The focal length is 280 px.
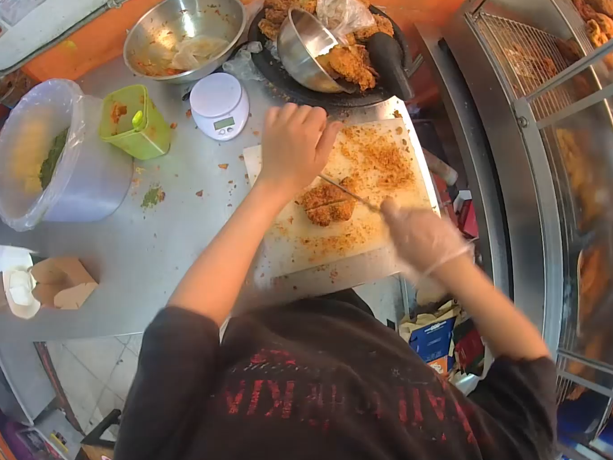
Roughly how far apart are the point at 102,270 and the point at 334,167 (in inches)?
21.09

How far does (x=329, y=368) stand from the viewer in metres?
0.235

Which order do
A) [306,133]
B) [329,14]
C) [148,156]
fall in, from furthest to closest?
[148,156] → [329,14] → [306,133]

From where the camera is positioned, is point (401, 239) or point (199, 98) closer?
point (401, 239)

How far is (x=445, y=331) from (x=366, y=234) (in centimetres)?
94.6

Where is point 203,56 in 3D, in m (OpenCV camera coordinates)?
(-0.219, -0.390, 0.495)

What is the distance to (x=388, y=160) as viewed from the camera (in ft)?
1.727

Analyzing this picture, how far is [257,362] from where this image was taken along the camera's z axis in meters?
0.233

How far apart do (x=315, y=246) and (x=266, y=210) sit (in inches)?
7.34

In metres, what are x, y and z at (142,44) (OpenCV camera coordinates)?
(-0.342, -0.406, 0.418)

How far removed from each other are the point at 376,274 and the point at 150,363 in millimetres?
443

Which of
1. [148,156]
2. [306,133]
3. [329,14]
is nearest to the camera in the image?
[306,133]

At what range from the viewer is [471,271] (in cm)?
30.2

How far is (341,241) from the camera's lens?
0.518 metres

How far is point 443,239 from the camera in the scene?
0.318 m

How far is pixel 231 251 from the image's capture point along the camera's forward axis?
336 mm

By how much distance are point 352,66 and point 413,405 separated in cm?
51.8

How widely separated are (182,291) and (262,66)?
433 millimetres

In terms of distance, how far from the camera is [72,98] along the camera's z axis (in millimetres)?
259

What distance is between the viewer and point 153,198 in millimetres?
492

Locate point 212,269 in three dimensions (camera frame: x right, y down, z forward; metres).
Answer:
(-0.114, 0.049, 0.323)

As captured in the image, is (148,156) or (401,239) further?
(148,156)
